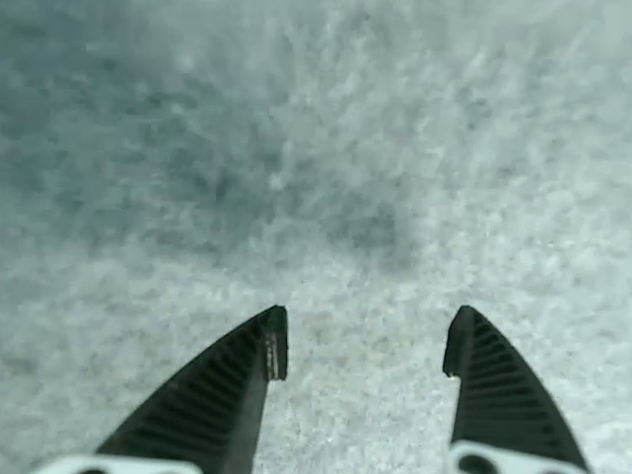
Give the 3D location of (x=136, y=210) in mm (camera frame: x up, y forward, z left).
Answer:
(8, 131, 51)

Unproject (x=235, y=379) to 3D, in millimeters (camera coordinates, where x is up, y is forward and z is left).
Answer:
(-30, 99, 17)

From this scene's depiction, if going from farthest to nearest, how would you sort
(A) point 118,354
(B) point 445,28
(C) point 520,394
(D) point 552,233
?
1. (A) point 118,354
2. (D) point 552,233
3. (B) point 445,28
4. (C) point 520,394

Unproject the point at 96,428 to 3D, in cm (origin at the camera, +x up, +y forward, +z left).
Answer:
(-6.9, 16.8, 7.9)

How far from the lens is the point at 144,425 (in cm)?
8.2

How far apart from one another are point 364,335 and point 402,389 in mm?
27

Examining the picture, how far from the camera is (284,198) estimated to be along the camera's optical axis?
0.129 m

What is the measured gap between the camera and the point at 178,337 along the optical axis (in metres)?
0.151

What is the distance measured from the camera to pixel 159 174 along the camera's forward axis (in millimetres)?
127

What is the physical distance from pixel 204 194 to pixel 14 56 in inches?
2.22

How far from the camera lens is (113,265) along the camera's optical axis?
0.139 metres

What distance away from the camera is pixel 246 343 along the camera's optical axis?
4.27 inches

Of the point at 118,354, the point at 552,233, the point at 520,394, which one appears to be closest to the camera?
the point at 520,394

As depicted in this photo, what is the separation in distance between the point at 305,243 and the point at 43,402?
112 mm

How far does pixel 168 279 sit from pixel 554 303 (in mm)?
121

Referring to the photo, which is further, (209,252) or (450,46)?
(209,252)

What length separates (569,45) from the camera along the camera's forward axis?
11.1 cm

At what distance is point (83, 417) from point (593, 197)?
0.182 metres

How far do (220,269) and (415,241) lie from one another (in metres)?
0.059

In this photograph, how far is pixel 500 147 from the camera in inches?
4.80

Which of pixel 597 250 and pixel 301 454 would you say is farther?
pixel 301 454

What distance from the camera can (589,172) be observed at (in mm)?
124

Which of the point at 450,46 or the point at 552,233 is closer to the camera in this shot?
the point at 450,46
